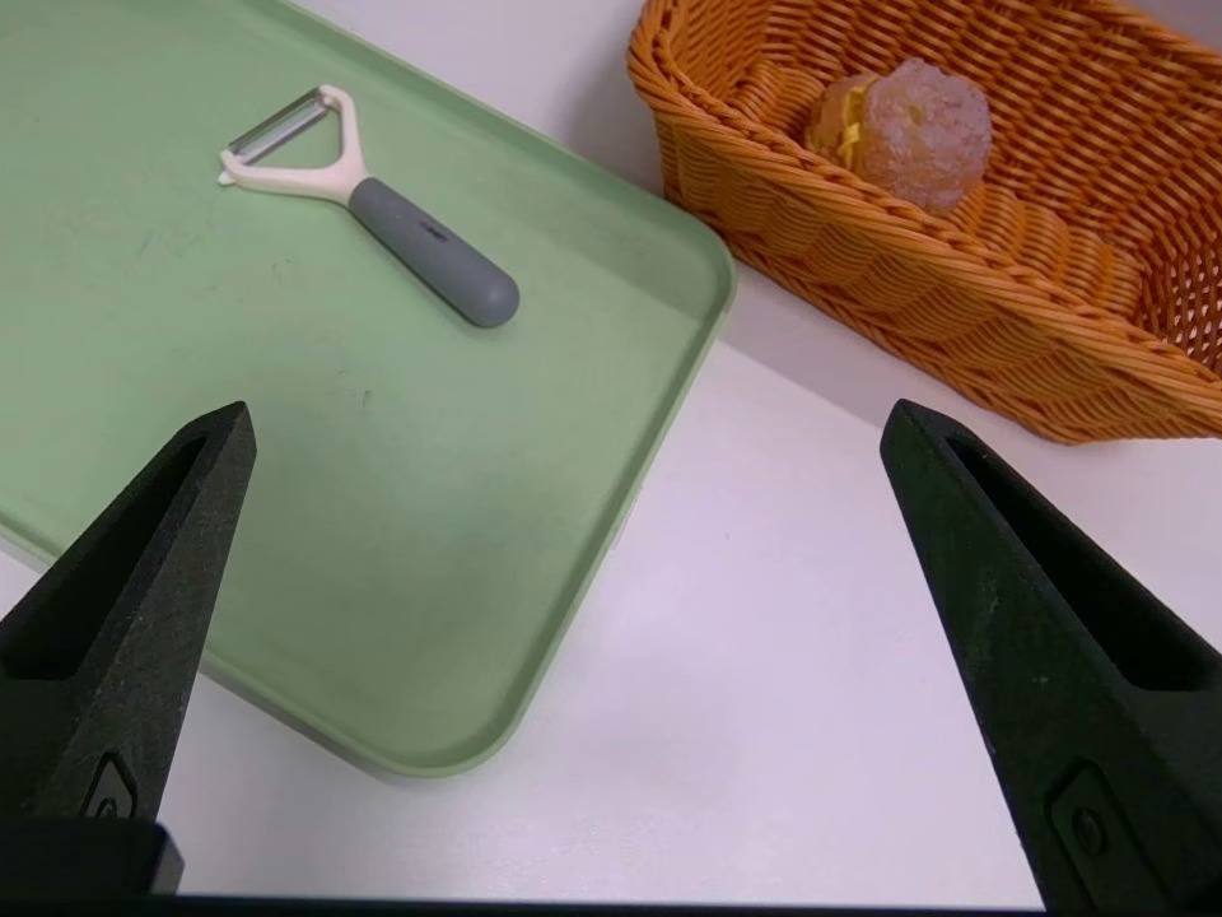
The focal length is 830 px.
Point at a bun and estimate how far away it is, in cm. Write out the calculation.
Position in the image: (914, 127)
Endpoints: (827, 89), (988, 163)
Size in the image = √((988 - 827)² + (163 - 89)²) = 177 px
Actual size ≈ 7.6 cm
Distance from the camera = focal length × actual size / size in the image = 830 × 7.6 / 177 = 35.6 cm
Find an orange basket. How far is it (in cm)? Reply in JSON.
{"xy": [946, 306], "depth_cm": 32.4}
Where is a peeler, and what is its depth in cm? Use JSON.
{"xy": [367, 191], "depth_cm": 34.1}
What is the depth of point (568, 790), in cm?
27.5
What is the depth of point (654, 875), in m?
0.268
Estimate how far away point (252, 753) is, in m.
0.266
